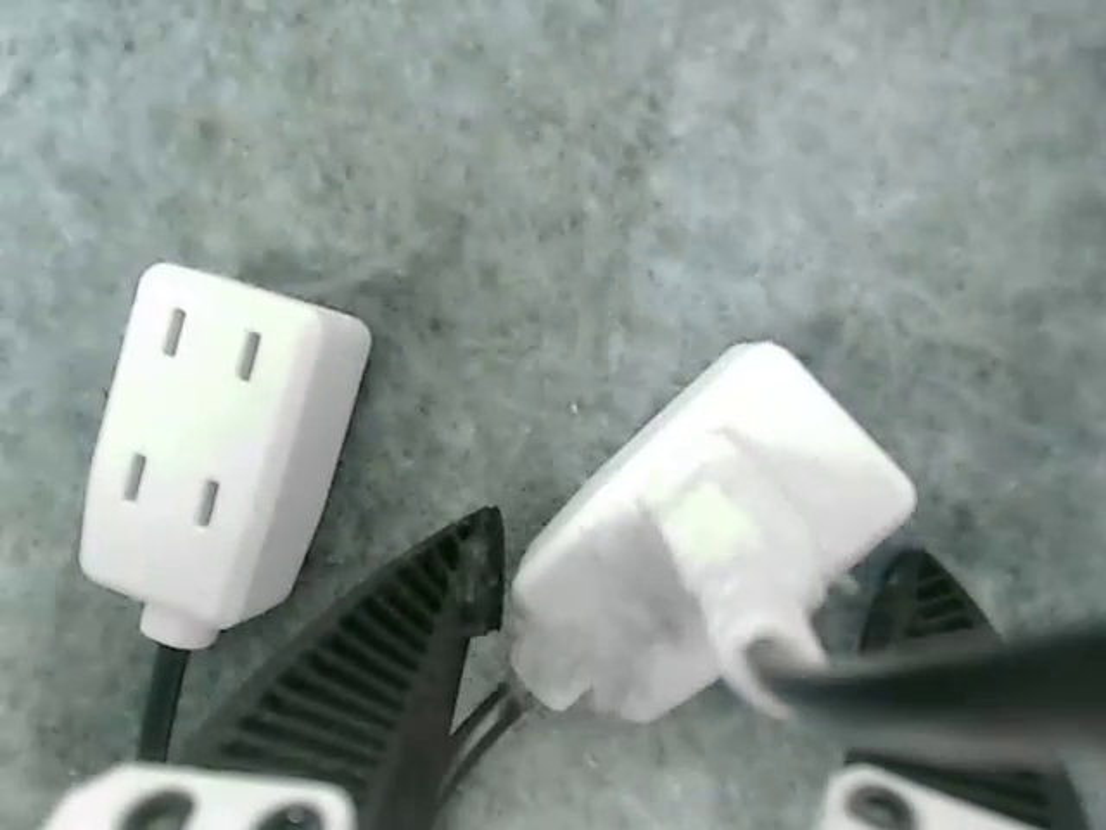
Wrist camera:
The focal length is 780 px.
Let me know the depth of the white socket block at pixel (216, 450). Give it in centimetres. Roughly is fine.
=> 11
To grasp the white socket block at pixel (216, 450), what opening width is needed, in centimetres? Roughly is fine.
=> 3
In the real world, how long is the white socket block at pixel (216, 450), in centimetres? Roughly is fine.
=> 6
